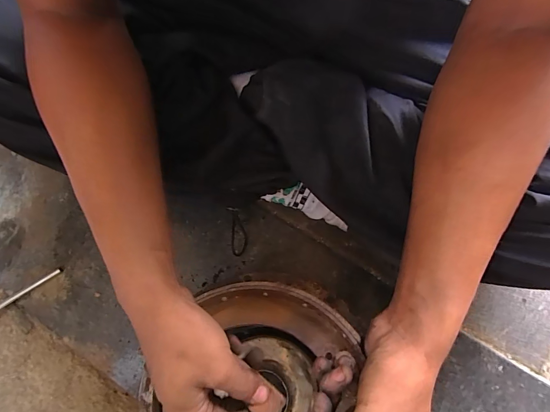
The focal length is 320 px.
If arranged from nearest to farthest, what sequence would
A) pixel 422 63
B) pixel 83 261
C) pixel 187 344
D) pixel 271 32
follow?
pixel 187 344 < pixel 422 63 < pixel 271 32 < pixel 83 261

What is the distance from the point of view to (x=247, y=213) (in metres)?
0.447

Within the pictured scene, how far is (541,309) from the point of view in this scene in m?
0.422

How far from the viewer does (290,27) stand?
370 millimetres

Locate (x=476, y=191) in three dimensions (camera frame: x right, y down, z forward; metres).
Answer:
(0.144, -0.011, 0.236)

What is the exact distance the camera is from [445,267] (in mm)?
236

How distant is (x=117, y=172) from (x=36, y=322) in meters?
0.328

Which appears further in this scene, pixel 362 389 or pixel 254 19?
pixel 254 19

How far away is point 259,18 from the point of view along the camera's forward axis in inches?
14.48

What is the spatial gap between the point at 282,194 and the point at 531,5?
0.275 m

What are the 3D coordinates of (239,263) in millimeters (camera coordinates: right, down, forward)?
(-49, 79, 438)

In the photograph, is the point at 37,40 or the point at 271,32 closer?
the point at 37,40

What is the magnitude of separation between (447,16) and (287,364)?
40.1cm

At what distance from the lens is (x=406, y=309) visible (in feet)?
0.822

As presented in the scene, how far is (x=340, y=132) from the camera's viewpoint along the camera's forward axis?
0.345 m

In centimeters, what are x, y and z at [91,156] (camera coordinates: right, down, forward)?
(-13.9, -3.7, 23.9)

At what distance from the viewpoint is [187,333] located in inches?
9.10

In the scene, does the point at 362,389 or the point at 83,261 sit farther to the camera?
the point at 83,261

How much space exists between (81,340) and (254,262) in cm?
24.9

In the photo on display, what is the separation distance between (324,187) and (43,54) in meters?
0.267

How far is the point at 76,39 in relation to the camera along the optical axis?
24.0 cm

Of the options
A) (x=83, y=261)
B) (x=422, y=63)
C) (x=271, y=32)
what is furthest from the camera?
(x=83, y=261)

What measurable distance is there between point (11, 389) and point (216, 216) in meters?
0.337
